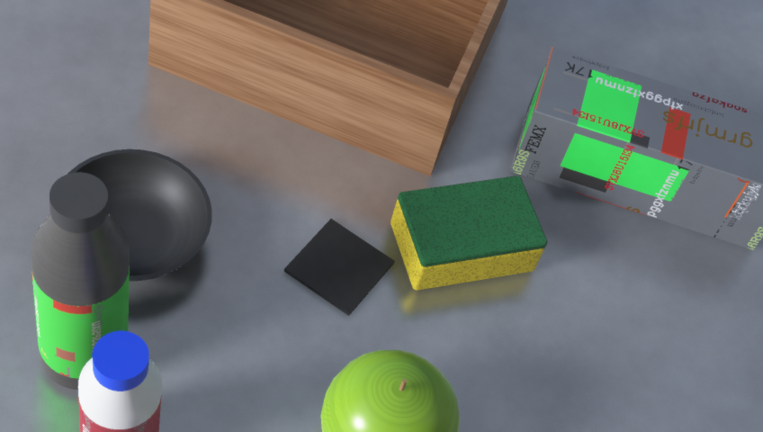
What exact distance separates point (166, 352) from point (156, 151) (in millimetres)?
159

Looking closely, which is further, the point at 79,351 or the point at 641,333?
the point at 641,333

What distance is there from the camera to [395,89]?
904 millimetres

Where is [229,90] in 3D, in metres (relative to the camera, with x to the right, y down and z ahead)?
(-0.109, -0.090, 0.966)

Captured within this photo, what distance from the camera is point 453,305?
901 millimetres

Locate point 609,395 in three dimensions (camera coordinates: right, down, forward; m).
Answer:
(0.150, 0.118, 0.881)

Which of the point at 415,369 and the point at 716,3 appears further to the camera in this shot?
the point at 716,3

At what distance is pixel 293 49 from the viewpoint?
91.0 centimetres

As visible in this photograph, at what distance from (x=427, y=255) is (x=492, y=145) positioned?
0.144 meters

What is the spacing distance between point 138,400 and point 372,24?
0.408 m

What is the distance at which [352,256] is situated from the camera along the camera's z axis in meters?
0.906

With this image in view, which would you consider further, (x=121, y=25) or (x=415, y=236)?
(x=121, y=25)

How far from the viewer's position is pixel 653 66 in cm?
106.0

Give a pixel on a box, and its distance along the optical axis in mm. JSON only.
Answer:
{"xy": [645, 148], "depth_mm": 917}

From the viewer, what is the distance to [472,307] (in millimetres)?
903

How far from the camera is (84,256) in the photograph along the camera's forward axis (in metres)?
0.716

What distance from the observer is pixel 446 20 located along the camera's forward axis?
1048mm

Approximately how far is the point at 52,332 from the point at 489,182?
1.033 feet
